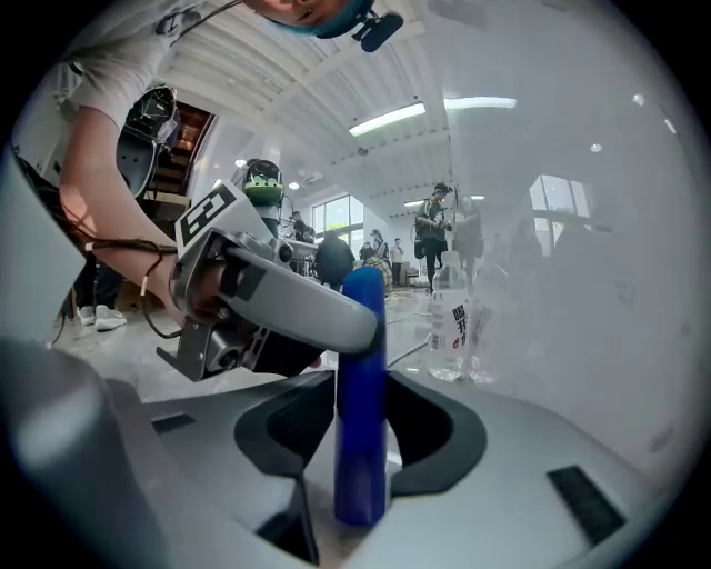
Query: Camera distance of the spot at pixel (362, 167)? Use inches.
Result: 142.4 inches
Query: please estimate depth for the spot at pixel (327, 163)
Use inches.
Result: 131.9 inches
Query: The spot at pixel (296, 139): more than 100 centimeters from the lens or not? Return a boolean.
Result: true
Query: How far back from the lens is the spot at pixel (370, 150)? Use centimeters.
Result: 299.8 centimeters
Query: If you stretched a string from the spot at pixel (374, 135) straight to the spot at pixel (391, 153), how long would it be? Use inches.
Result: 27.3 inches
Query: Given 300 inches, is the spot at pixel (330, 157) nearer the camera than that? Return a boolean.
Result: true
